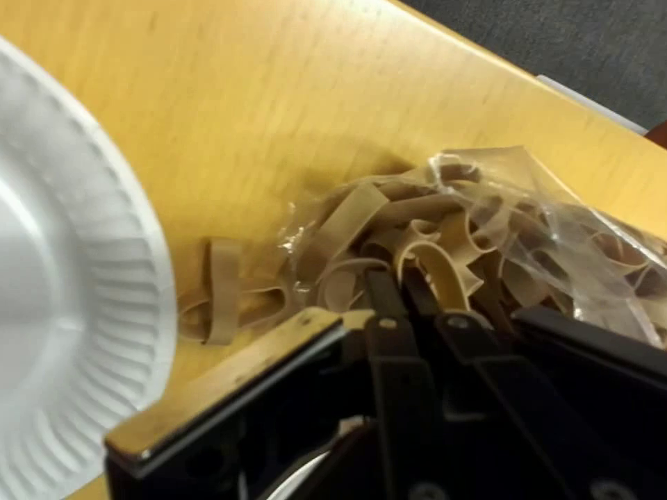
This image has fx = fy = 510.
[request] Does the surface at [663, 386] lie farther from the camera than the surface at [185, 255]?
Options: Yes | No
[reply] No
[request] What distance separates the surface at [73, 377] from the camera?
Options: 34 centimeters | 21 centimeters
[reply] 21 centimeters
[request] The surface at [383, 371] or the surface at [366, 69]: which one is nearer the camera?
Options: the surface at [366, 69] | the surface at [383, 371]
[reply] the surface at [383, 371]
[request] How far is the surface at [231, 114] from me, looking through this camera?
Options: 6 centimeters | 11 centimeters | 21 centimeters
[reply] 21 centimeters
[request] Where along the depth axis is the surface at [384, 40], counting from the camera?
Options: 72 centimeters | 33 centimeters | 49 centimeters | 22 centimeters
[reply] 22 centimeters
[request] Next, the distance between the surface at [185, 255] and the surface at [366, 69].
Options: 4 centimeters | 2 centimeters | 7 centimeters | 11 centimeters
[reply] 11 centimeters
[request] How distant is the surface at [231, 114] from the surface at [663, 386]?
Options: 17 centimeters | 51 centimeters | 30 centimeters
[reply] 17 centimeters
[request] distance from the surface at [383, 371] to the surface at [384, 40]?
Options: 16 centimeters | 26 centimeters | 42 centimeters | 67 centimeters
[reply] 16 centimeters
